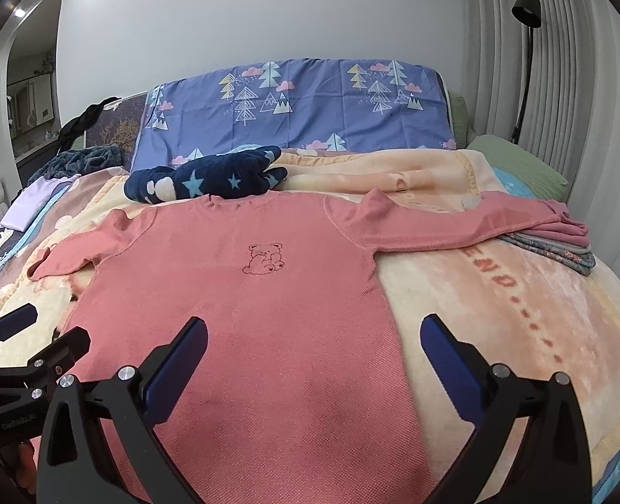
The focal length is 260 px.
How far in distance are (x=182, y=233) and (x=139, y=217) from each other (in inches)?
5.00

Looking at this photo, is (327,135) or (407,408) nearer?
(407,408)

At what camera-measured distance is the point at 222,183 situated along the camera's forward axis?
16.48 inches

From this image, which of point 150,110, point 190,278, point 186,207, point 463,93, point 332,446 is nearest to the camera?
point 332,446

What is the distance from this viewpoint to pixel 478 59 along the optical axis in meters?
0.848

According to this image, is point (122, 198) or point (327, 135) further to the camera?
point (327, 135)

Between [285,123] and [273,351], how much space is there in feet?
3.214

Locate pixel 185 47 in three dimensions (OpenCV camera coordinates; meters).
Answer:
(-0.654, -1.040, 0.842)

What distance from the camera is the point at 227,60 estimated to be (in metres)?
0.917

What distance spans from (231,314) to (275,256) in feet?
0.302

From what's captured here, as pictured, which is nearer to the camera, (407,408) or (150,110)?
(407,408)

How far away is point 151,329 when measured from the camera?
0.204 meters

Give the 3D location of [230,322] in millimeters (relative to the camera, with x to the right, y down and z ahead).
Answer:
(-73, 64, 214)

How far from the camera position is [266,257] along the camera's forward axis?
29.0 cm

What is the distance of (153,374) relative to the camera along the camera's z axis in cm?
6.4

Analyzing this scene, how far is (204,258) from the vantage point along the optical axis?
0.970 ft

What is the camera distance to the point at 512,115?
30.49 inches

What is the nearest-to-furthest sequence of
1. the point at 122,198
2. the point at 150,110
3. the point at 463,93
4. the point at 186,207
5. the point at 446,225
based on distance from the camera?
the point at 446,225 < the point at 186,207 < the point at 122,198 < the point at 150,110 < the point at 463,93

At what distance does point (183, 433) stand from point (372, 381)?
0.144 metres

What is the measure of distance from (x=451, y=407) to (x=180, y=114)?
1.301m

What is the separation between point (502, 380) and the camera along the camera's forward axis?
2.12 inches

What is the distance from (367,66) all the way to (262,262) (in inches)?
43.96

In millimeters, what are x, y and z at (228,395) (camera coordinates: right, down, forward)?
(-61, 107, 157)
